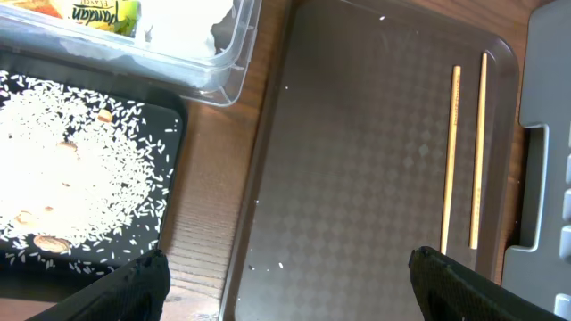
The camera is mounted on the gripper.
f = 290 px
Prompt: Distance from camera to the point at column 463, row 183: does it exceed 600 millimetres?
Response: no

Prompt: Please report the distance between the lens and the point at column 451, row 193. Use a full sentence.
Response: The image puts the point at column 451, row 193 at a depth of 343 millimetres.

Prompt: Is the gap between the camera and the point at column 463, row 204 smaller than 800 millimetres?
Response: yes

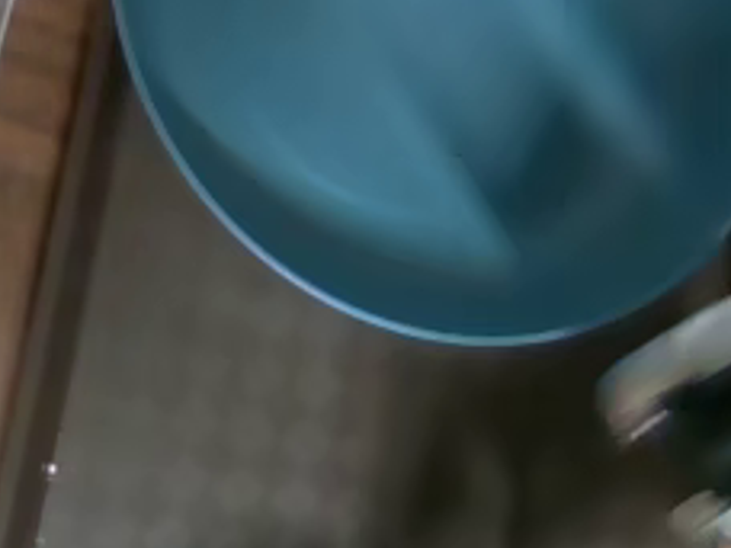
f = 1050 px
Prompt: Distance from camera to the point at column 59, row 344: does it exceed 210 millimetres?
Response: yes

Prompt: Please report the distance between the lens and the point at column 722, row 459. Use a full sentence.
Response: The image puts the point at column 722, row 459 at a depth of 192 millimetres.

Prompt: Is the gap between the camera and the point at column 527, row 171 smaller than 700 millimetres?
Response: yes

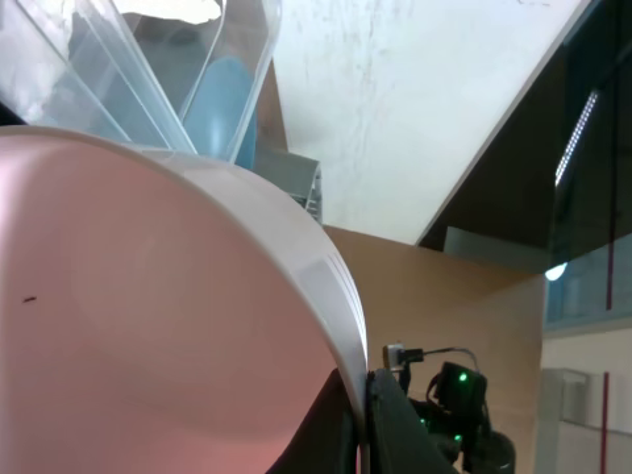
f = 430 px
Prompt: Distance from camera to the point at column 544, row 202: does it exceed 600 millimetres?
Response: yes

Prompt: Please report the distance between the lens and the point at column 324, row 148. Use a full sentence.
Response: The image puts the point at column 324, row 148 at a depth of 857 millimetres.

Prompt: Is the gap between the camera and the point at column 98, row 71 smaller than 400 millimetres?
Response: yes

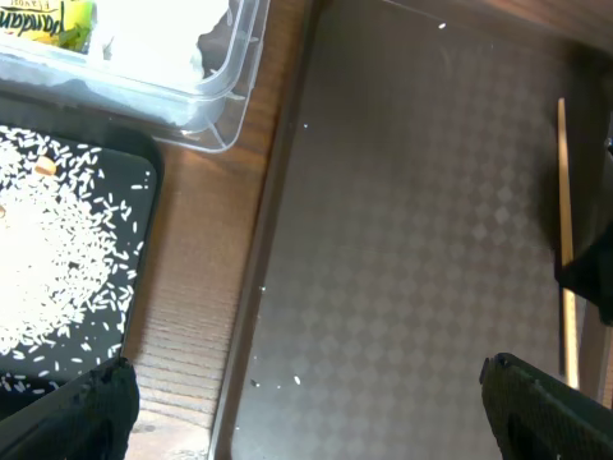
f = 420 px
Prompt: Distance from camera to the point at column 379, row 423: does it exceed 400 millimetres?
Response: no

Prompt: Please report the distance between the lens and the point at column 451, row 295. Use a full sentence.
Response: The image puts the point at column 451, row 295 at a depth of 327 millimetres.

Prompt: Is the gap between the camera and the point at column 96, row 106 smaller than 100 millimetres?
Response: no

